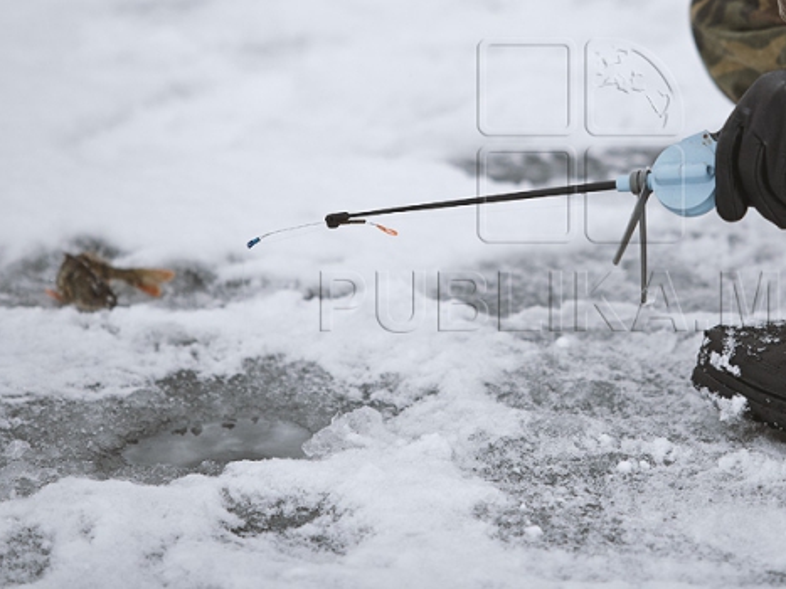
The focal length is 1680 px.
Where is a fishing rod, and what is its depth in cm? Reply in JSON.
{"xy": [662, 182], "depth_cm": 114.8}
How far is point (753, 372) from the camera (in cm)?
121.4
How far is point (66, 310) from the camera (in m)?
1.374
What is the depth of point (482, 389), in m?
1.269
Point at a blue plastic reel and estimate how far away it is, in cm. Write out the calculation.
Location: (680, 177)
Edge pixels: (618, 189), (714, 164)
Span in the image = √((714 - 618)² + (189 - 164)²) = 99 px
Physical span ≈ 6.8 cm
Depth = focal length × physical span / span in the image = 1680 × 6.8 / 99 = 115.4 cm
